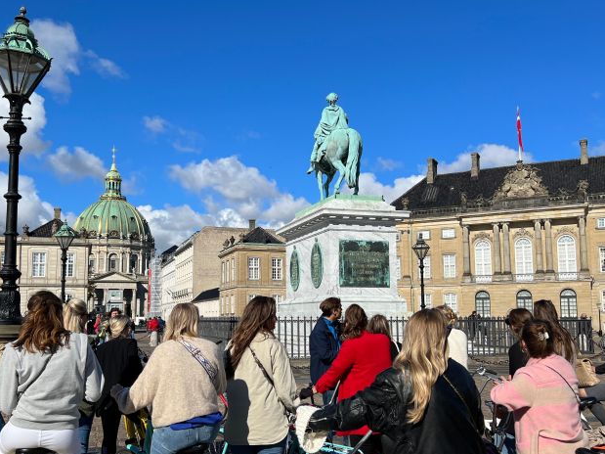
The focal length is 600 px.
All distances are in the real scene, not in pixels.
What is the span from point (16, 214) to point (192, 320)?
5.09 meters

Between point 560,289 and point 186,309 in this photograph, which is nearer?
point 186,309

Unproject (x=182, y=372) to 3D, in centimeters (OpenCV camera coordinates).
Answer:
(-86, 103, 417)

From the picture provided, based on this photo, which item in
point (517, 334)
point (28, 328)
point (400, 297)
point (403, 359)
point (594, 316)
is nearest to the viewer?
point (403, 359)

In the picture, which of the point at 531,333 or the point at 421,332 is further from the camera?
the point at 531,333

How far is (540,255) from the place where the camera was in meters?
60.1

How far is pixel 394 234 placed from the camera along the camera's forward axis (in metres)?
15.4

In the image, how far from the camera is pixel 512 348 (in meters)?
6.35

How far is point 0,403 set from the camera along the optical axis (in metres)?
3.91

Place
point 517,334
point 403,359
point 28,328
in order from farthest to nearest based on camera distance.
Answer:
1. point 517,334
2. point 28,328
3. point 403,359

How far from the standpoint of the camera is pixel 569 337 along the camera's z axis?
183 inches

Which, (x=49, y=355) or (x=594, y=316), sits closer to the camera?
(x=49, y=355)

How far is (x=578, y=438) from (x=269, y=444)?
2.13 meters

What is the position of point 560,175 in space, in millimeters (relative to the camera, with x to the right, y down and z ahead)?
(27258, -5369, 64820)

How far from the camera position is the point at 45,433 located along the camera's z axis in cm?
389

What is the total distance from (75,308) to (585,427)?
4860 mm

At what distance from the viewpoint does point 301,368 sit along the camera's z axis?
55.1ft

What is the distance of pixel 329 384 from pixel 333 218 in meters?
9.65

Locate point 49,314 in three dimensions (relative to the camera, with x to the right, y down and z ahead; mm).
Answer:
(-1740, 602, 4003)

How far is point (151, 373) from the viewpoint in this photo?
419 centimetres

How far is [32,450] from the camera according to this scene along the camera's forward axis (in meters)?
3.88

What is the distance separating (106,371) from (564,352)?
3.99 metres

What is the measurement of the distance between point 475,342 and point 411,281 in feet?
129
